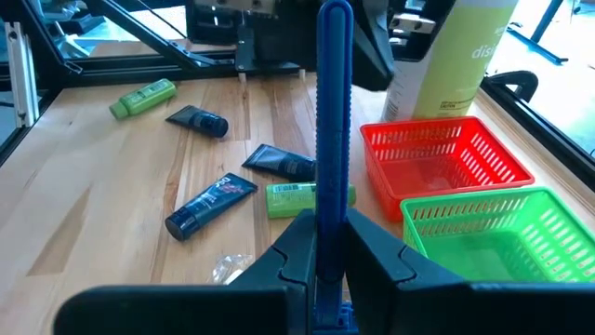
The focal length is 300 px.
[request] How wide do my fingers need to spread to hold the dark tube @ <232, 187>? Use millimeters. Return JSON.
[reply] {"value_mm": 30}
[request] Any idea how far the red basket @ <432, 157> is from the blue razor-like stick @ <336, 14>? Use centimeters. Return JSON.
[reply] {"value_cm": 35.2}
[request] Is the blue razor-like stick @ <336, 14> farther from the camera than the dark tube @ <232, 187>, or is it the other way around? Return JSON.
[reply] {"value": "dark tube"}
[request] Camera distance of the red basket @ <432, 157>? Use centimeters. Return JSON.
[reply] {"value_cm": 39.0}
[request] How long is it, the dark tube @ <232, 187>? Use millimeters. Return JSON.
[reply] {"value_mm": 99}
